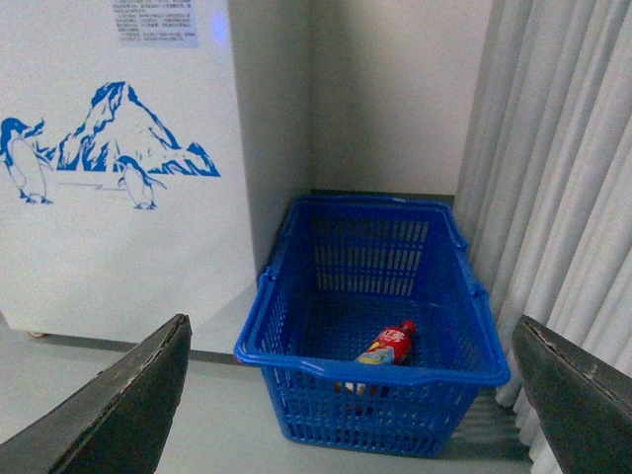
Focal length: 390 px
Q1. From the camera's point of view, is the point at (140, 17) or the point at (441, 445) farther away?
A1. point at (441, 445)

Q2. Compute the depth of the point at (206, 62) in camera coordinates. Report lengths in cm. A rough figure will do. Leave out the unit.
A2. 46

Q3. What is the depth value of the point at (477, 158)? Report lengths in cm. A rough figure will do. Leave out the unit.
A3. 82

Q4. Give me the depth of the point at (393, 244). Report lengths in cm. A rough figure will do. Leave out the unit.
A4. 88

